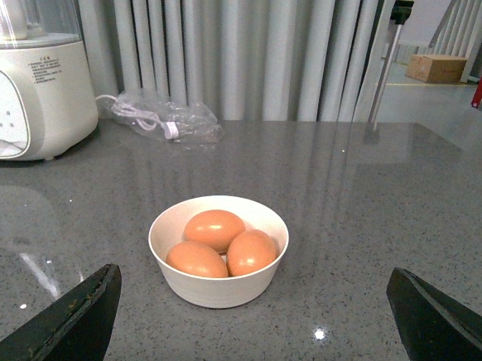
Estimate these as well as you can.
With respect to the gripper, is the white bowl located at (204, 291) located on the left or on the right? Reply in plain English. It's left for the white bowl.
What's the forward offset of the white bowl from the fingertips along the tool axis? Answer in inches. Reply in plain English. 4.1 inches ahead.
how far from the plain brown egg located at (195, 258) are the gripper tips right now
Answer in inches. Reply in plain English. roughly 6.4 inches
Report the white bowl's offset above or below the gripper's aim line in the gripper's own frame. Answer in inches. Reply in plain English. Roughly 4.4 inches down.
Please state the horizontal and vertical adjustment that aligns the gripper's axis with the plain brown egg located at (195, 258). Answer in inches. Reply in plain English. The gripper should go 1.2 inches left and 3.9 inches down.
